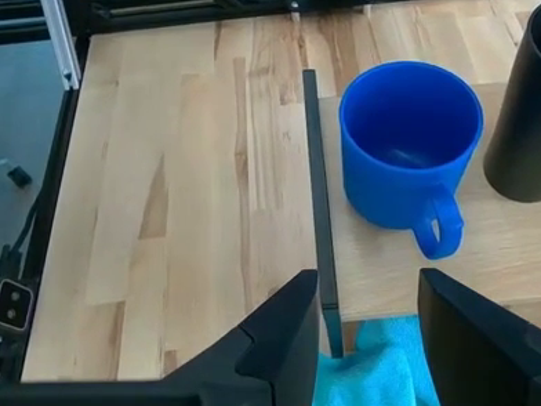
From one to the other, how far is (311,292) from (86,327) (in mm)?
454

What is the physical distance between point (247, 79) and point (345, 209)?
0.352 m

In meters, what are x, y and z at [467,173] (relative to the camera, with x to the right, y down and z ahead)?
(0.157, -0.024, 0.341)

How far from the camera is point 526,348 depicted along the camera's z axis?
0.062 meters

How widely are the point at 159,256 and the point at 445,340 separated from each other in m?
0.460

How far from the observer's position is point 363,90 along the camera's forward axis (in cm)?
28.7

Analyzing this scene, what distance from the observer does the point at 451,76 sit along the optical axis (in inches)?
10.65

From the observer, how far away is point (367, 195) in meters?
0.289

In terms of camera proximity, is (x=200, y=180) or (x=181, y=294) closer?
(x=181, y=294)

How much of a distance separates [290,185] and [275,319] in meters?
0.461

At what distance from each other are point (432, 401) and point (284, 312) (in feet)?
1.171

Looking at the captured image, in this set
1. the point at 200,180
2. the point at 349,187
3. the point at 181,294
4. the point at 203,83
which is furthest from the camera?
the point at 203,83

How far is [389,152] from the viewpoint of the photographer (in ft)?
1.099

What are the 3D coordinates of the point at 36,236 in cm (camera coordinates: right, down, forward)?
(-26.4, 3.9, 55.0)

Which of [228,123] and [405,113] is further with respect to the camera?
[228,123]

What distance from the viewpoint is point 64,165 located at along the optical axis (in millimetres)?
602

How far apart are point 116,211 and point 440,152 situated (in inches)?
15.32

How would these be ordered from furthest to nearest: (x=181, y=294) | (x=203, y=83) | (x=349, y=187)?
(x=203, y=83), (x=181, y=294), (x=349, y=187)

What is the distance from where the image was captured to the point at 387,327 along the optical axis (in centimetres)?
39.5

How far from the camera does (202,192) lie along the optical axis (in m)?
0.550

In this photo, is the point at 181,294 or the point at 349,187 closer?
the point at 349,187

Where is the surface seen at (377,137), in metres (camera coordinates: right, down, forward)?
(0.079, -0.048, 0.322)

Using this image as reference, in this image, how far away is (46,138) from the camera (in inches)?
69.24
